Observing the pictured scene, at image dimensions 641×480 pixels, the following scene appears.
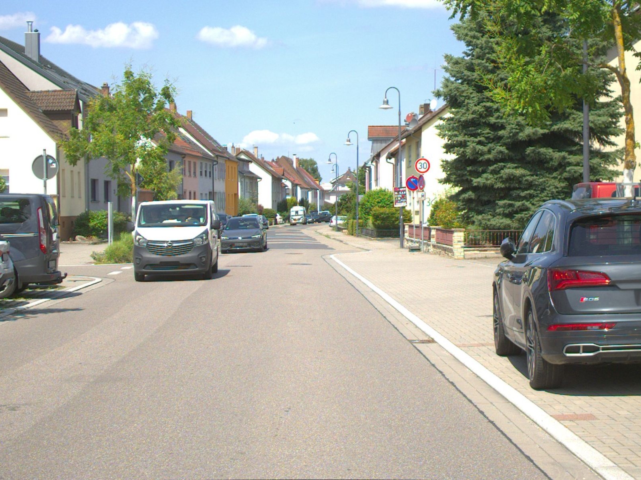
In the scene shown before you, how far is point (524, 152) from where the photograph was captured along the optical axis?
4513cm

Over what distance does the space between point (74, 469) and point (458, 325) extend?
11.3m

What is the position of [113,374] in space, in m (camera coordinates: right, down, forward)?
(-1.98, 1.28, 13.15)

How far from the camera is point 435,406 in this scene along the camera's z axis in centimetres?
1097

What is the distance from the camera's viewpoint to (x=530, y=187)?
1783 inches

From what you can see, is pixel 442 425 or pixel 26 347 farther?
pixel 26 347

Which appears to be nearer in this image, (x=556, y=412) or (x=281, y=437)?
(x=281, y=437)

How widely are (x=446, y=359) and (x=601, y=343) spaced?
3.94 m

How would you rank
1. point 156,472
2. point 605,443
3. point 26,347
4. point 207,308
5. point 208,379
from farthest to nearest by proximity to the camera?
point 207,308 → point 26,347 → point 208,379 → point 605,443 → point 156,472

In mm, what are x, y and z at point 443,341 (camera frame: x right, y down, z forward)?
(1498, 1232, 16730)

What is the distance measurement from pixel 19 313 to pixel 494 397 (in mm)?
12024

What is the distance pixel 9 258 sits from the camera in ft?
76.0

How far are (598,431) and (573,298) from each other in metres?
1.63

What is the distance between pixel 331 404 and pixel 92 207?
65.2m

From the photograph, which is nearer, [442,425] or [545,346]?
[442,425]

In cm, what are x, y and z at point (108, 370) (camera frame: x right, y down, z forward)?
(-210, 128, 1356)

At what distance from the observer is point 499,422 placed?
10.2m

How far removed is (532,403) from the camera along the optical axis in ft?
36.3

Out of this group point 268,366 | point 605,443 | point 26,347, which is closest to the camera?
point 605,443

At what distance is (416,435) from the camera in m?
9.48

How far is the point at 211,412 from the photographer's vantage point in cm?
1056

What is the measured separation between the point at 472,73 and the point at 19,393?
3635 centimetres

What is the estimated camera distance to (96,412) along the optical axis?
10.5 metres
